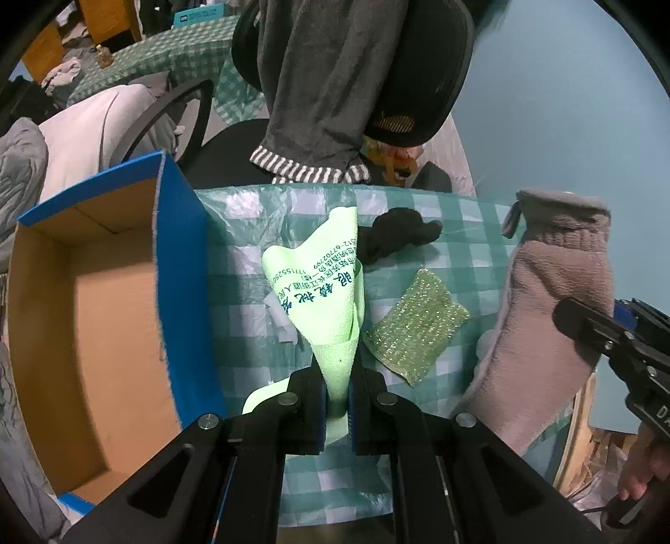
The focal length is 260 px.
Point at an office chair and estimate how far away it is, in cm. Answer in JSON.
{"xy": [423, 73], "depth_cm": 30.1}
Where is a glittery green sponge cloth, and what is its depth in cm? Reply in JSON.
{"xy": [413, 324], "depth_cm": 24.0}
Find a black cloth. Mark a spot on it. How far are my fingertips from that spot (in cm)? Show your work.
Where the fingertips would meet: at (333, 349), depth ~ 13.1 cm
Black cloth: at (396, 236), depth ~ 23.1 cm
Forward = object depth - fingertip depth = 23.1 - 13.1 = 10.0 cm
Right of the fingertips ~ 5.8 cm
Down from the fingertips ~ -7.7 cm
Distance = sqrt(forward**2 + right**2 + down**2) = sqrt(10.0**2 + 5.8**2 + (-7.7)**2) = 13.9 cm
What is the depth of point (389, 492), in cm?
21.4
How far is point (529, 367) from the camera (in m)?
0.095
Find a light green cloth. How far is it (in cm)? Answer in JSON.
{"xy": [324, 288], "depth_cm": 11.3}
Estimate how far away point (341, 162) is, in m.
0.483
